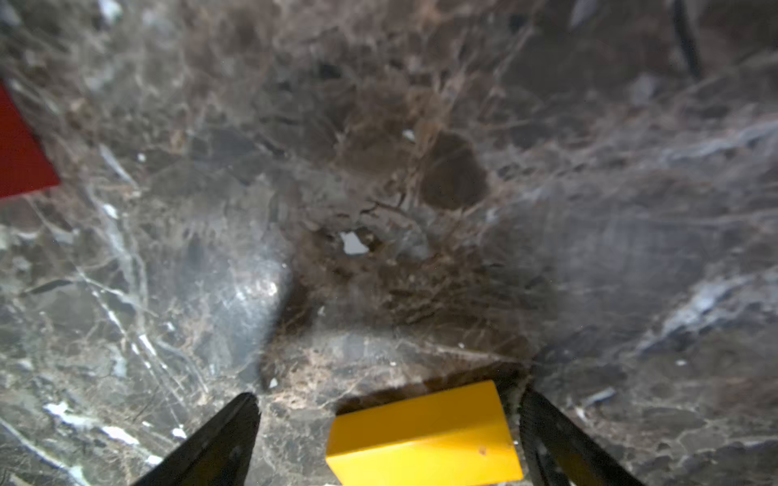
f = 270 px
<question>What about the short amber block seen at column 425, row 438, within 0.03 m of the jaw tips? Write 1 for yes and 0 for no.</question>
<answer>1</answer>
